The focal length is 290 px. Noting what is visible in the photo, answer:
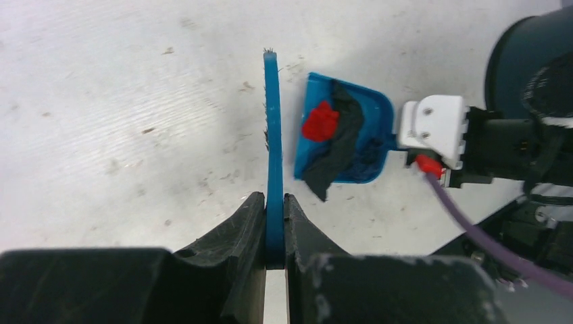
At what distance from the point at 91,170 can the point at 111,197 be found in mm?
36

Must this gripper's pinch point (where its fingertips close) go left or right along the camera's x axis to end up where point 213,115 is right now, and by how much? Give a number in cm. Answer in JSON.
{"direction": "left", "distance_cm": 8.1}

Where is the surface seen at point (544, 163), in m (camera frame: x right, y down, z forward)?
(0.207, -0.002, 0.230)

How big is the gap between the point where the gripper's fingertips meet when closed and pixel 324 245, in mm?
69

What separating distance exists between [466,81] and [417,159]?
321mm

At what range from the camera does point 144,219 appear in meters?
0.34

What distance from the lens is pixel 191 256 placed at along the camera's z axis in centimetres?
7.0

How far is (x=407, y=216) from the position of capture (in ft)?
1.50

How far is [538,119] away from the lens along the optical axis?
198mm

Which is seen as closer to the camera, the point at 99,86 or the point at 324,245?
the point at 324,245

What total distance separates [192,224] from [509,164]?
0.34 metres

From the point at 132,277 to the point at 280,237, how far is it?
8.8cm

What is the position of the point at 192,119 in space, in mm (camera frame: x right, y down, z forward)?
(-108, -54, 344)

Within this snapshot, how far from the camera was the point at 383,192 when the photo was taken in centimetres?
43.7

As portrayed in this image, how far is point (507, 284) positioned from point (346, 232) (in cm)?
36.9

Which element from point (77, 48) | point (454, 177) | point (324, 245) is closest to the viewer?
point (324, 245)

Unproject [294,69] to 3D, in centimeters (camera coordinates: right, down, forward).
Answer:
(1.3, -12.4, 37.5)

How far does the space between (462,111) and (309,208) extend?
22.5 cm

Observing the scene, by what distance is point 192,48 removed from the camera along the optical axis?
13.20 inches

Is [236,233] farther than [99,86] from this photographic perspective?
No

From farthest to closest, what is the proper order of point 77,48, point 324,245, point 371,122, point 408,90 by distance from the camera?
point 408,90
point 371,122
point 77,48
point 324,245

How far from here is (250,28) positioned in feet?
1.16

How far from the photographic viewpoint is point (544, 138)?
8.34 inches

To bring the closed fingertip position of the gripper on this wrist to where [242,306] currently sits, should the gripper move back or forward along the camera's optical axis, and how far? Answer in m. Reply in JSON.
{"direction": "back", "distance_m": 0.082}

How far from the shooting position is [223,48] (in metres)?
0.34

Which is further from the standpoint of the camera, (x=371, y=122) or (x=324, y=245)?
(x=371, y=122)

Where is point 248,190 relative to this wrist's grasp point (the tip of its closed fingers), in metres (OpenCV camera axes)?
(-0.041, 0.014, 0.224)
